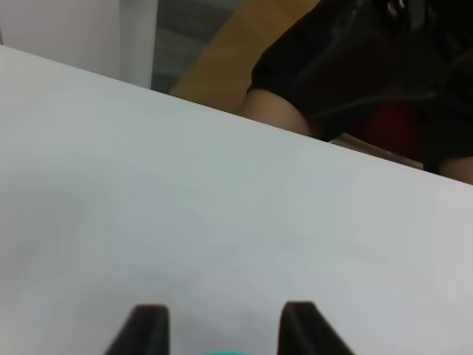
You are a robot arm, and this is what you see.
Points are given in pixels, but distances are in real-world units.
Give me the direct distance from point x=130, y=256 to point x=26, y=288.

About 6.1 cm

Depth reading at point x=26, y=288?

About 36.2 cm

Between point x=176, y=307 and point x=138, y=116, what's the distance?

About 17.7 cm

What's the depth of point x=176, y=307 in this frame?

About 36.8 cm

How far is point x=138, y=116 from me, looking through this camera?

About 49.5 cm

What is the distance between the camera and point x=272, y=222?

About 43.2 cm

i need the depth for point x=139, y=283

About 37.7 cm

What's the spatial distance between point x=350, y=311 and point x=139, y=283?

About 12.1 cm

